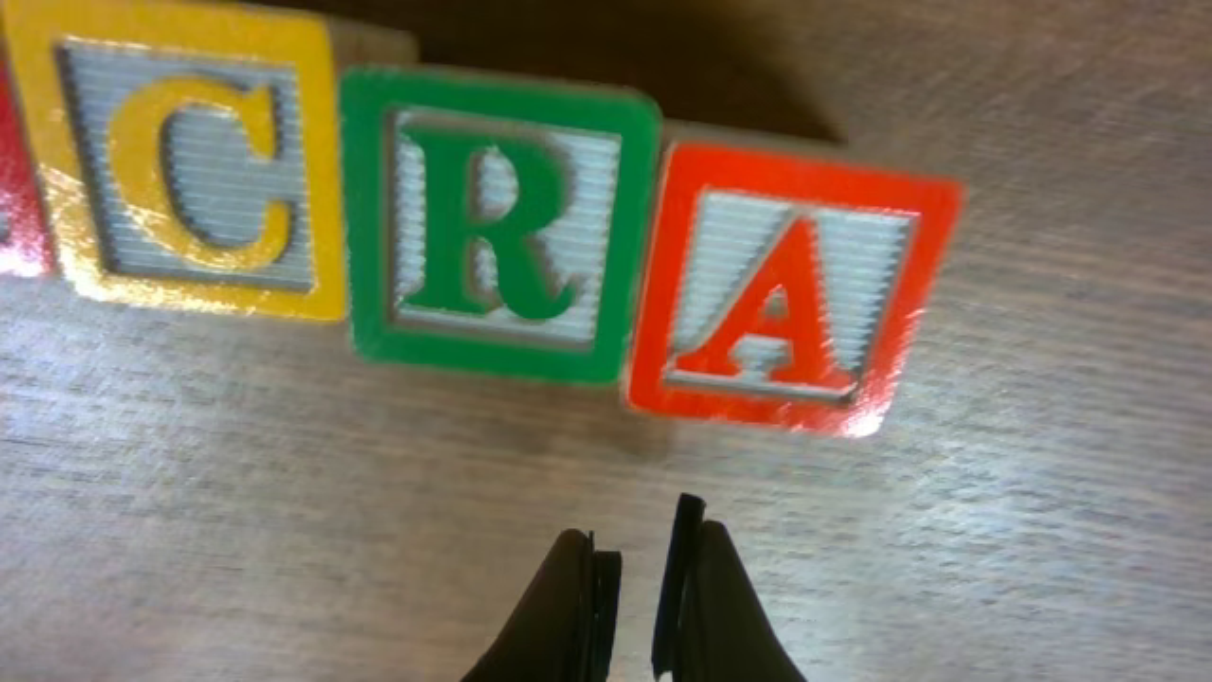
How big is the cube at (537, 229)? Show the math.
Physical span ≈ 3.0 cm
Endpoints: (349, 208), (642, 242)
Apparent span = √((642 - 349)² + (242 - 208)²) = 295 px
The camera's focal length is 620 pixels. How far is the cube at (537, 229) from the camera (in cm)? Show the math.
Depth = focal length × physical span / apparent span = 620 × 3.0 / 295 = 6.3 cm
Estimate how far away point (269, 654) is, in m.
0.128
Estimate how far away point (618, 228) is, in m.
0.062
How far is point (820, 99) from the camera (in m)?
0.086
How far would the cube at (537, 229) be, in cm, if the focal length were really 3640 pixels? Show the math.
Depth = focal length × physical span / apparent span = 3640 × 3.0 / 295 = 37.0 cm
